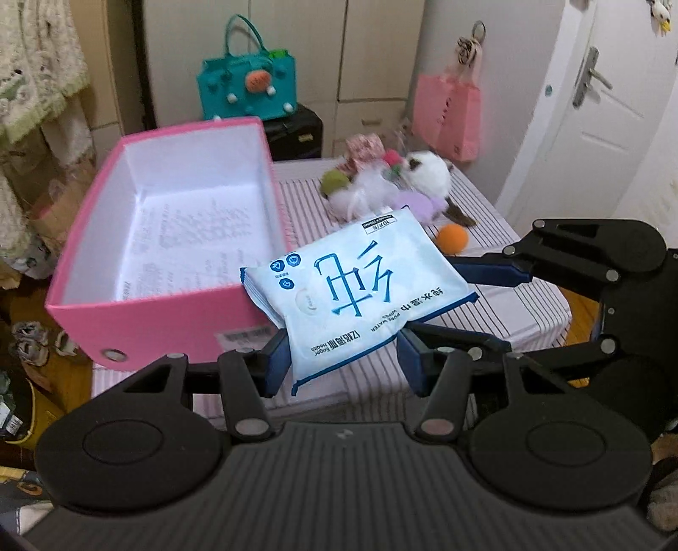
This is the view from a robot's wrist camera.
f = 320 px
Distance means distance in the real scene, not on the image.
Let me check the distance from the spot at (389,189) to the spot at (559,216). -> roughly 43.9 inches
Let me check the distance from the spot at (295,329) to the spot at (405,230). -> roughly 3.5 inches
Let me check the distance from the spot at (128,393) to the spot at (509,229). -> roughly 20.1 inches
